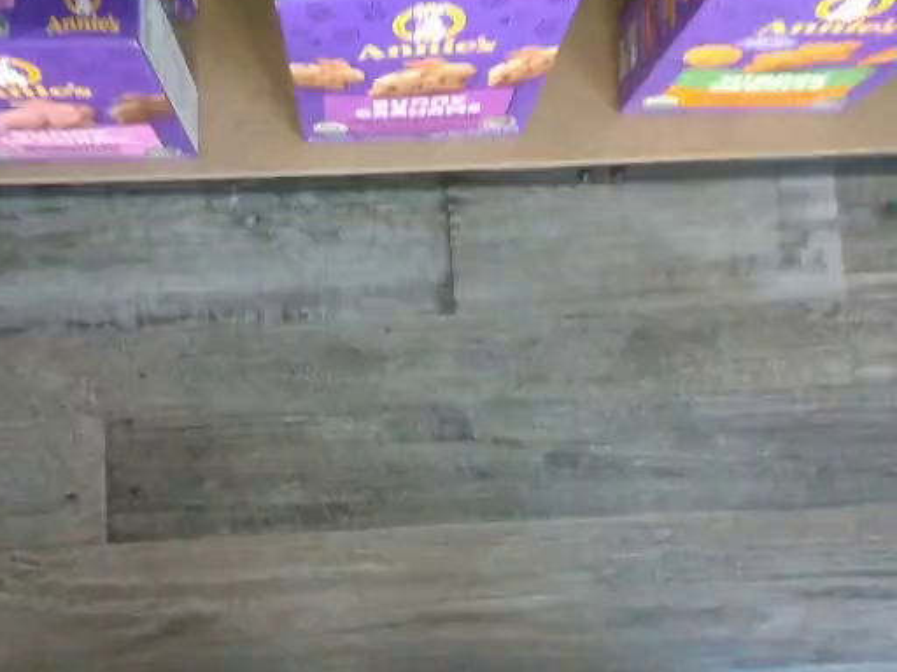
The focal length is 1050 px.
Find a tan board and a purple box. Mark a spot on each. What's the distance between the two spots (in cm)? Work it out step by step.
Tan board: pixel (249, 132), depth ≈ 66.5 cm
Purple box: pixel (424, 27), depth ≈ 49.7 cm
Difference across the image ≈ 9.9 cm
Depth difference = 66.5 - 49.7 = 16.8 cm
Distance = sqrt(difference across the image^2 + depth difference^2) = sqrt(9.9^2 + 16.8^2) = 19.5 cm
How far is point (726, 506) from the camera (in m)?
0.699
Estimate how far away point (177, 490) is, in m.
0.706
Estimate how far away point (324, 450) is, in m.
0.708
